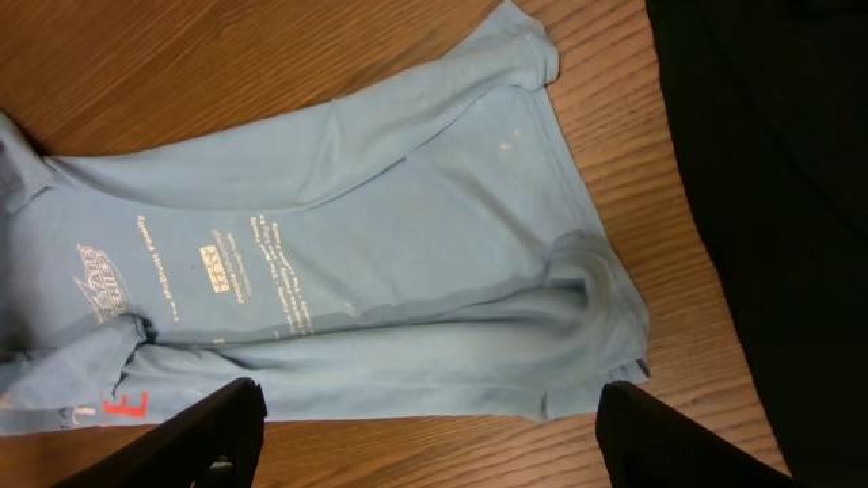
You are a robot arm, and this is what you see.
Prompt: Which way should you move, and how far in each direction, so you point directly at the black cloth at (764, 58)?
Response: Right: 0.183m, then up: 0.063m.

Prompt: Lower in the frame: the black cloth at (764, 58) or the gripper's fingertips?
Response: The gripper's fingertips.

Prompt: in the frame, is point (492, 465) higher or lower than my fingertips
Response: Lower.

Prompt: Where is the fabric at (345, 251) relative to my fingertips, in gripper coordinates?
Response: Left: 0.067m, then down: 0.077m, then forward: 0.235m.

